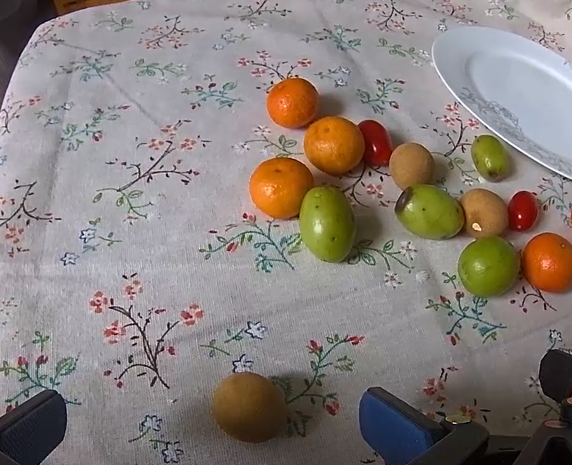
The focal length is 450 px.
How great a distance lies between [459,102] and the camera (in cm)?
30.3

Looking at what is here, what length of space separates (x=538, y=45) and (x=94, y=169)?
0.43 meters

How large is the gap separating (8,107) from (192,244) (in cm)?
20.8

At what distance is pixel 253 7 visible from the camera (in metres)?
0.39

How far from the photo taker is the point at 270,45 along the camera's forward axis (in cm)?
35.0

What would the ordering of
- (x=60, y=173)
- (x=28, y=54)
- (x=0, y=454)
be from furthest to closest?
(x=28, y=54) > (x=60, y=173) > (x=0, y=454)

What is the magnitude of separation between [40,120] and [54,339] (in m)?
0.17

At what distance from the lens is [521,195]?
249 mm

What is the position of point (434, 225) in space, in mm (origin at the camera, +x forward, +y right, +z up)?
(227, 77, 5)

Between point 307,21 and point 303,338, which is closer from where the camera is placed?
point 303,338

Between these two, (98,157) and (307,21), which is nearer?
(98,157)

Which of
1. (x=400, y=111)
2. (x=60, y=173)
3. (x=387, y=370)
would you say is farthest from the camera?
(x=400, y=111)

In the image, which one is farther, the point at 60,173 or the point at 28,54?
the point at 28,54

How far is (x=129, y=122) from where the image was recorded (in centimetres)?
28.5

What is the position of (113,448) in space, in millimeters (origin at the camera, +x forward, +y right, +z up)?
(160, -69, -88)

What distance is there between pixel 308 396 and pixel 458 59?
0.31m

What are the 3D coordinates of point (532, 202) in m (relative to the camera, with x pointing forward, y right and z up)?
(0.246, 0.150, 0.021)

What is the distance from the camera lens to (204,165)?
26.3 centimetres

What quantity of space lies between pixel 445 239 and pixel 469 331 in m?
0.06

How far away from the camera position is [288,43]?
0.35 m

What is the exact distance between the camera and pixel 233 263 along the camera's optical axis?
223 millimetres

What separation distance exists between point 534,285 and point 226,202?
0.18 m

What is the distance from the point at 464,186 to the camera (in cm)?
27.2
